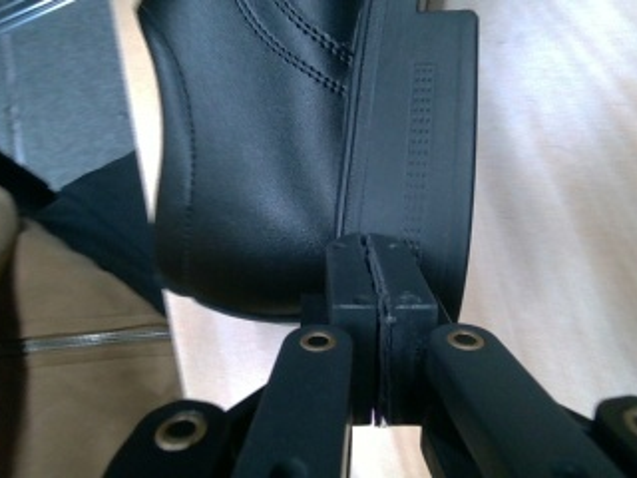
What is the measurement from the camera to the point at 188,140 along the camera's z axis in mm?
147

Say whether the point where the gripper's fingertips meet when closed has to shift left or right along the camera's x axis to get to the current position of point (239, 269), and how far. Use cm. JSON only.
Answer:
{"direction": "left", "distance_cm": 3.8}

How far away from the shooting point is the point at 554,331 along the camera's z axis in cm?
15.9

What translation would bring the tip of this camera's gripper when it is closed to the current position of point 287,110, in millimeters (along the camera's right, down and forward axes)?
(-21, -46, 21)

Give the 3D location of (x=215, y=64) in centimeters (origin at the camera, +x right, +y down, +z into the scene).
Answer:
(-3.3, -5.5, 13.8)

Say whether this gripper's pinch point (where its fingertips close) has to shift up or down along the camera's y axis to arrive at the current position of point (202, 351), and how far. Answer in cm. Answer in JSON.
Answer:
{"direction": "down", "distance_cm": 4.3}

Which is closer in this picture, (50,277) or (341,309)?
(341,309)

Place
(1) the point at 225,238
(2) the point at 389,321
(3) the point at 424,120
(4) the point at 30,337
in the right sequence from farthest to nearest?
(4) the point at 30,337 > (1) the point at 225,238 > (3) the point at 424,120 > (2) the point at 389,321

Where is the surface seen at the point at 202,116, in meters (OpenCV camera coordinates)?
(-0.038, -0.040, 0.144)

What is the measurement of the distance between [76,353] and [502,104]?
23.9cm

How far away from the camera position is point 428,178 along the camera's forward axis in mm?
106

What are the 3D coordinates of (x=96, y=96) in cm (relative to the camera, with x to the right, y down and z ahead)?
(-56.0, -36.0, 110.1)

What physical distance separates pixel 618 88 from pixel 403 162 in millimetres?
124

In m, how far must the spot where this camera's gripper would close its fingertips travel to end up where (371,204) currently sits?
0.016

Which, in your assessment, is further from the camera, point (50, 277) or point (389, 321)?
point (50, 277)

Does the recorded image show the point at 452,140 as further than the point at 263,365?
No

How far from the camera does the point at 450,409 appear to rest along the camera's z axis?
2.50 inches

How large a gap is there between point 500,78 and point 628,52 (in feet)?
0.163

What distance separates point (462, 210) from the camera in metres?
0.102

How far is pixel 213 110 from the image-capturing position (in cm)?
14.2

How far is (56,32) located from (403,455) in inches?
55.45

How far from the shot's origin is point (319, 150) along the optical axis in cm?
12.9

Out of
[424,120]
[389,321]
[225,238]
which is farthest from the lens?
[225,238]

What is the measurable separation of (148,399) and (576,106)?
0.818ft

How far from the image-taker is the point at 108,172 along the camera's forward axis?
0.337 metres

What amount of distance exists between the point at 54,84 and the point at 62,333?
1.166 m

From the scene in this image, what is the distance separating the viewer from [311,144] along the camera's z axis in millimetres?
130
